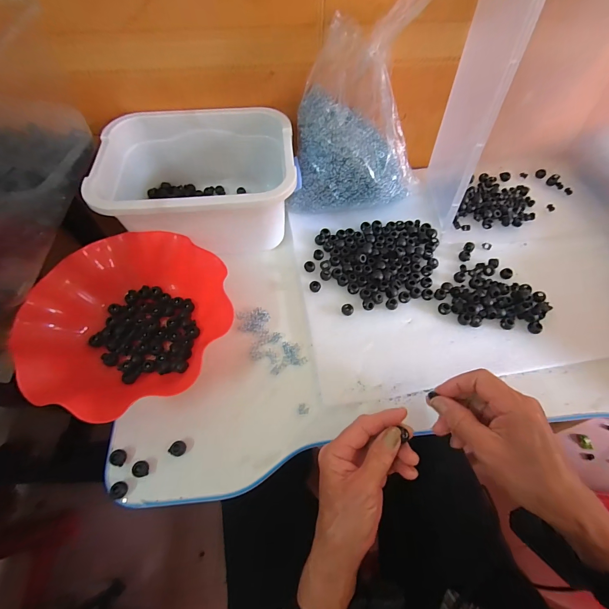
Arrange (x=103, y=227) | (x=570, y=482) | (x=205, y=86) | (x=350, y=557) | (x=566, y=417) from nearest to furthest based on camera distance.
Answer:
(x=570, y=482), (x=350, y=557), (x=566, y=417), (x=205, y=86), (x=103, y=227)

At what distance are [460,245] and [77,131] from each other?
548 mm

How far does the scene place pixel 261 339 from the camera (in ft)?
1.31

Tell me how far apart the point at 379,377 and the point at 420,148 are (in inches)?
14.94

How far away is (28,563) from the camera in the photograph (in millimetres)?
722

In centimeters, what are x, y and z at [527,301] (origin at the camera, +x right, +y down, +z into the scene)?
(28.7, -0.4, 39.9)

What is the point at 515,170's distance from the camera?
1.766 feet

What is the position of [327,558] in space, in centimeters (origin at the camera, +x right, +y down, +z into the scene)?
(2.0, 21.7, 26.6)

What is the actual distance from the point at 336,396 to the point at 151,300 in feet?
0.90

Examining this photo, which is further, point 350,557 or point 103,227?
point 103,227

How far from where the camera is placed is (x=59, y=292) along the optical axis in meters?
0.38

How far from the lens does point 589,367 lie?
38.5cm

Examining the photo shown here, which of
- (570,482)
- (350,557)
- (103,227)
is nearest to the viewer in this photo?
(570,482)

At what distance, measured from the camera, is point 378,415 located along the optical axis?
31.0 cm

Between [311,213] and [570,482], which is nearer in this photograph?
[570,482]

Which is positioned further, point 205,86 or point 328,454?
point 205,86

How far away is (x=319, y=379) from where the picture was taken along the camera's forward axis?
373 millimetres

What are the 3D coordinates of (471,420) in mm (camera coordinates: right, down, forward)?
(150, 104, 279)

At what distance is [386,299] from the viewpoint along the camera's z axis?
412 millimetres

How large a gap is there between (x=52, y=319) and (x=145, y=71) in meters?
0.34

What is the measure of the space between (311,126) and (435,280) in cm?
27.2

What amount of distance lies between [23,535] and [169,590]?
0.38 metres

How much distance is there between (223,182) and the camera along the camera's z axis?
52.7 centimetres
